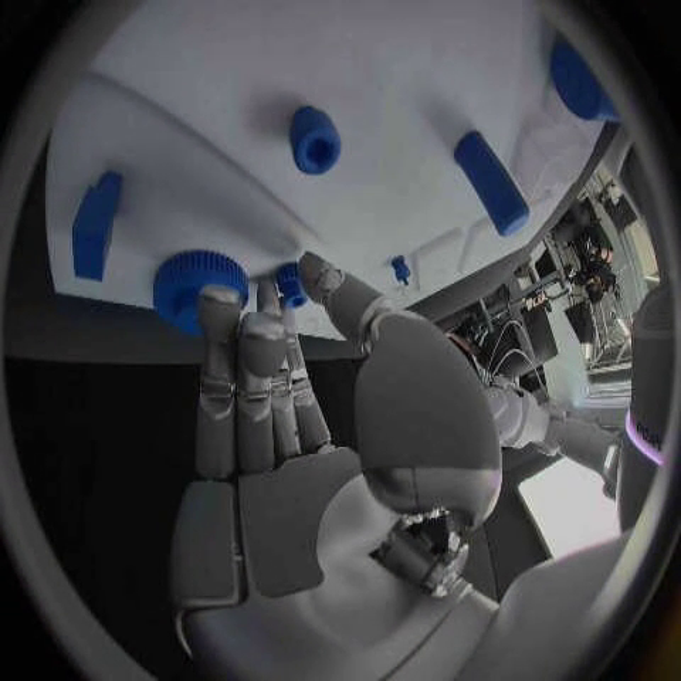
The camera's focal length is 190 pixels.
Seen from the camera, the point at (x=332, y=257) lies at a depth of 5.2 in.
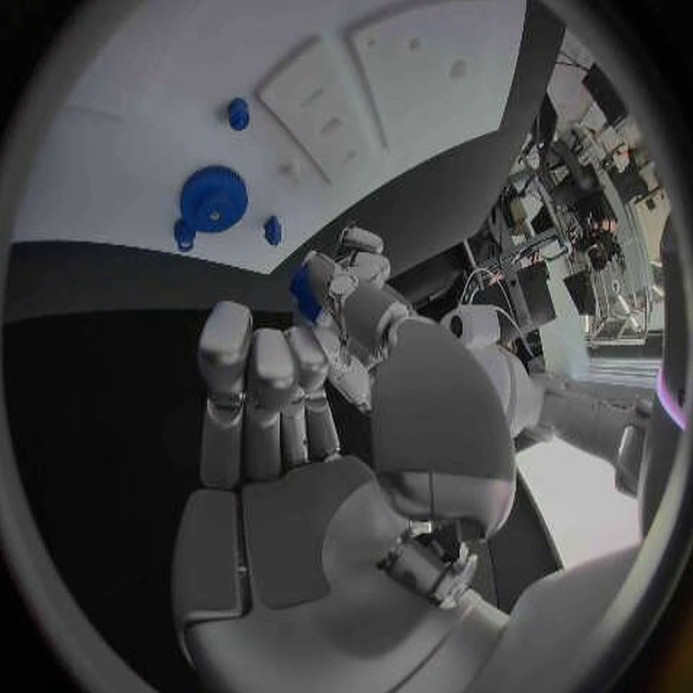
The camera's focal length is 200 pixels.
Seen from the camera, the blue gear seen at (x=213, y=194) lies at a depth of 4.6 in.
